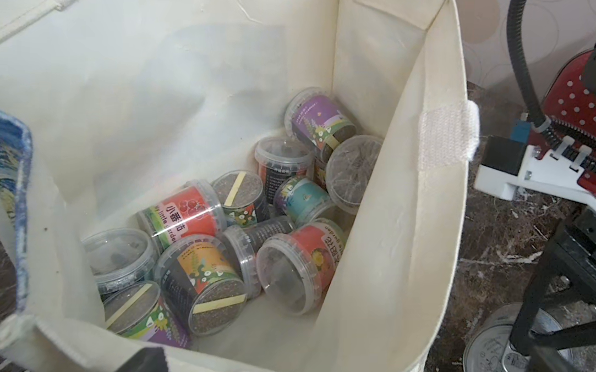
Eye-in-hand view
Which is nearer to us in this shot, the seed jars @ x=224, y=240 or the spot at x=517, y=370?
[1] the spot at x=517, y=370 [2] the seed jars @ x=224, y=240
[1] the spot at x=517, y=370
